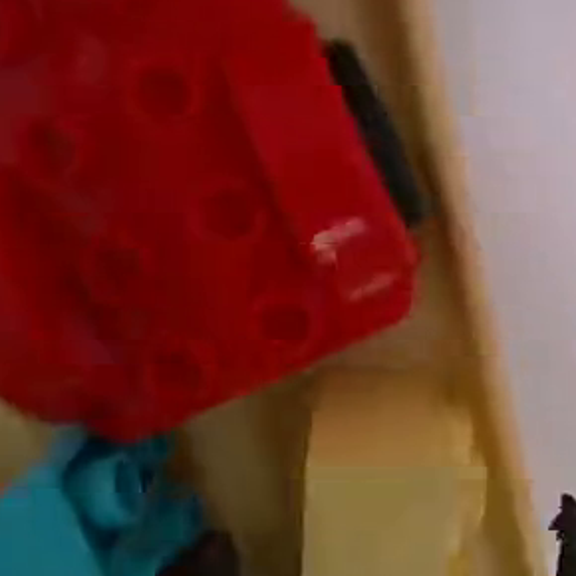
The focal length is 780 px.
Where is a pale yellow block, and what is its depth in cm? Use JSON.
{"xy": [388, 445], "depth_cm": 10.2}
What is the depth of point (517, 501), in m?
0.13
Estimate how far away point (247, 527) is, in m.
0.14
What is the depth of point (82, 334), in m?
0.10
